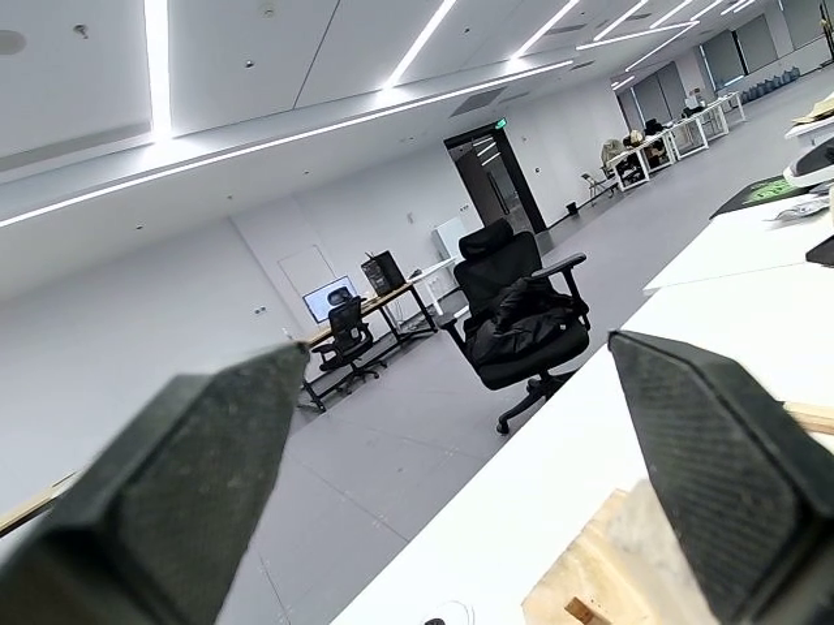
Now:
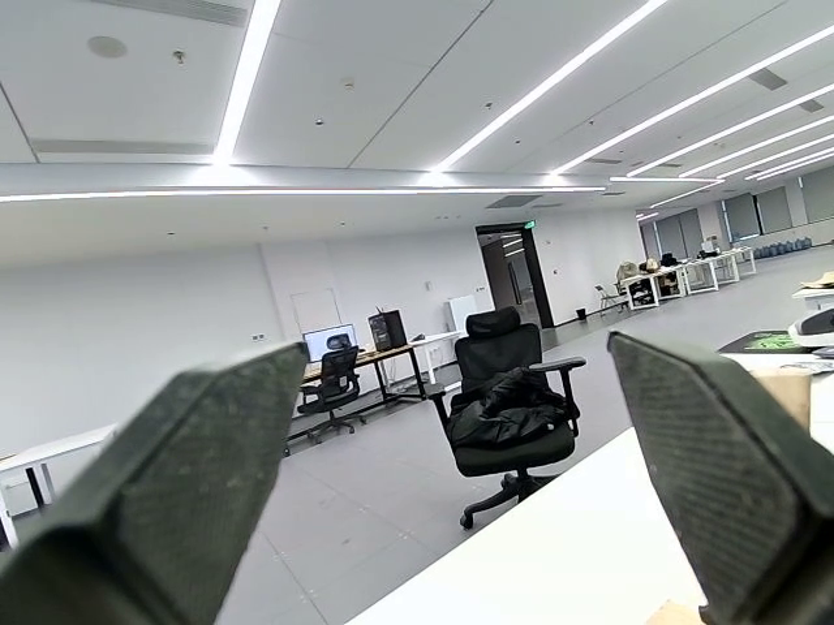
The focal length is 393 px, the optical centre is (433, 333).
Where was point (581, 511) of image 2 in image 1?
[610, 393]
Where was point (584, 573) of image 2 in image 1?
[623, 444]
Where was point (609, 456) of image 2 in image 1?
hidden
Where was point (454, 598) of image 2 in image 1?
[512, 490]
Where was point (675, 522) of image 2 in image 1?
on the gripper
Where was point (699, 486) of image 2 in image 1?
on the gripper
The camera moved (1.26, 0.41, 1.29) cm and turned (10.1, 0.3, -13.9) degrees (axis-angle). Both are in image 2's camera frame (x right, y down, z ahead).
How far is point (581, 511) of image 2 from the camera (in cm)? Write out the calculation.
In image 1: (610, 393)
Lens distortion: small
Without the rotation = (610, 393) rotated by (-10.1, -0.3, 13.9) degrees = (588, 509)
Parallax in x = 588 - 581 = 7 px, too small to triangulate
Estimated depth ≈ 51.9 cm
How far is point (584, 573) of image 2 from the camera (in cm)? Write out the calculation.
In image 1: (623, 444)
Lens distortion: small
Without the rotation = (623, 444) rotated by (-10.1, -0.3, 13.9) degrees = (592, 570)
Parallax in x = 592 - 584 = 8 px, too small to triangulate
Estimated depth ≈ 41.1 cm
